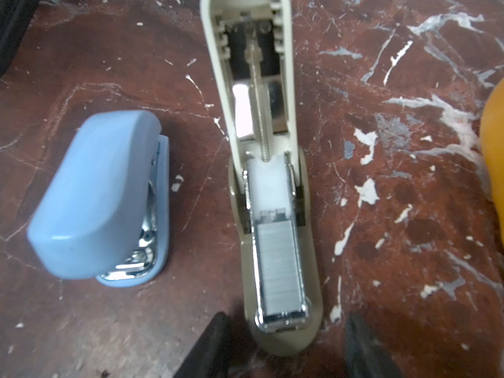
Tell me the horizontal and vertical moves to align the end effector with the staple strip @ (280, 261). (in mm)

Roughly 0 millimeters left and 21 millimeters up.

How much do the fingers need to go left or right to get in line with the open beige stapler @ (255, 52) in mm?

Maybe 7 millimeters left.

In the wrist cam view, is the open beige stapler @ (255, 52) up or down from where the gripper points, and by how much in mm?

It's 80 millimeters up.

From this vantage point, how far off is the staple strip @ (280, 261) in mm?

Around 90 millimeters.

